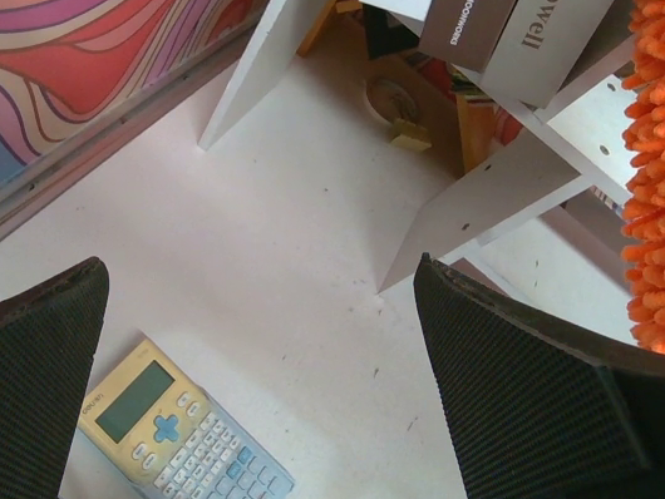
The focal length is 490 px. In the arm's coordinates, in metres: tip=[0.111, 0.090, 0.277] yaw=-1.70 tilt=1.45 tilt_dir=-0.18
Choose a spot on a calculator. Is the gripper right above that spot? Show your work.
Calculator: at (188, 459)
Spot straight below the gripper: (115, 412)
Error right in the picture ≈ 0.056 m
Error up in the picture ≈ -0.028 m
Picture right, in the arm's axes = (cos(yaw), sin(yaw)) = (cos(-1.70), sin(-1.70)) = (-0.129, -0.992)
Picture up, in the arm's axes = (-sin(yaw), cos(yaw)) = (0.992, -0.129)
Move = error right × picture right + error up × picture up = 0.056 × (-0.129, -0.992) + (-0.028) × (0.992, -0.129) = (-0.035, -0.052) m
Target = tip + move = (0.111, 0.090) + (-0.035, -0.052) = (0.076, 0.038) m
Length of the move = √((-0.035)² + (-0.052)²) = 0.063 m
Lined up (within 0.02 m)? 0.063 ≥ 0.02, so no
